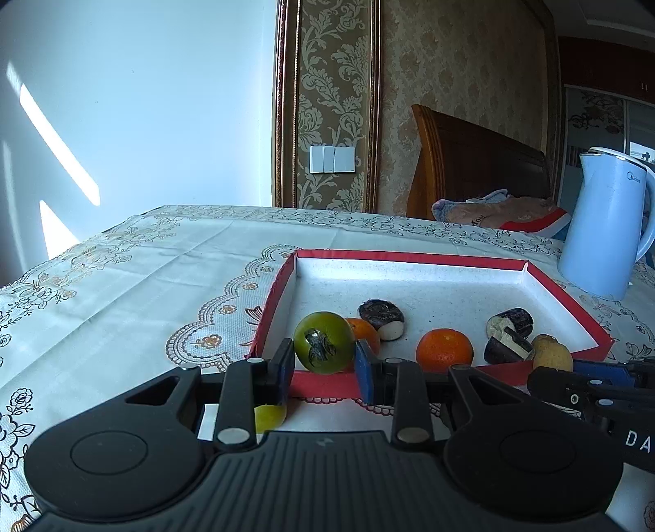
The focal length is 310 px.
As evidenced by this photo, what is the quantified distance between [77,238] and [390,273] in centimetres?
89.1

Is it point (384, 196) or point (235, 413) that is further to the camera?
point (384, 196)

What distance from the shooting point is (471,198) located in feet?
4.392

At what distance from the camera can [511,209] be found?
1.242 meters

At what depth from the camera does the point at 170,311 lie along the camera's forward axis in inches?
11.25

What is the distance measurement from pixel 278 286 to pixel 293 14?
913 millimetres

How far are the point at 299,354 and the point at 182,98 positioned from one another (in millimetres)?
880

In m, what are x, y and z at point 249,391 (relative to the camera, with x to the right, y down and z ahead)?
(-0.021, 0.034, 0.080)

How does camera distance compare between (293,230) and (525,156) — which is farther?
(525,156)

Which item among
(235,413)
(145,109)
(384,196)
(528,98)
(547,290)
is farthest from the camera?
(528,98)

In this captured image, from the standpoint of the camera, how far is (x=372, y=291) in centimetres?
33.9

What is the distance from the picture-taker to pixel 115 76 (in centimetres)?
58.4

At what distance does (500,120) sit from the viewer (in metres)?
1.552

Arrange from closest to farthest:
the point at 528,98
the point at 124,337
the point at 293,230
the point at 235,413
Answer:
the point at 235,413 → the point at 124,337 → the point at 293,230 → the point at 528,98

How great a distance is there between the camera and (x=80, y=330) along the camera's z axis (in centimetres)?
23.6

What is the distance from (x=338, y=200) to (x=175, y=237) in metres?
0.672

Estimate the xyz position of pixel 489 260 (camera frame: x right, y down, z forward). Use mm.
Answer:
(213, -15, 354)

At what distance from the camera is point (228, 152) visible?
837mm

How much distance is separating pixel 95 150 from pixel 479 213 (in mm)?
1332

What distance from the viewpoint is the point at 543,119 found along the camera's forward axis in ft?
6.341

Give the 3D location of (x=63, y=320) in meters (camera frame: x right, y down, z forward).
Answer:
(-0.290, 0.054, 0.245)

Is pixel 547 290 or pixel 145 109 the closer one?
pixel 547 290

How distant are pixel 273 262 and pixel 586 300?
45.9 centimetres
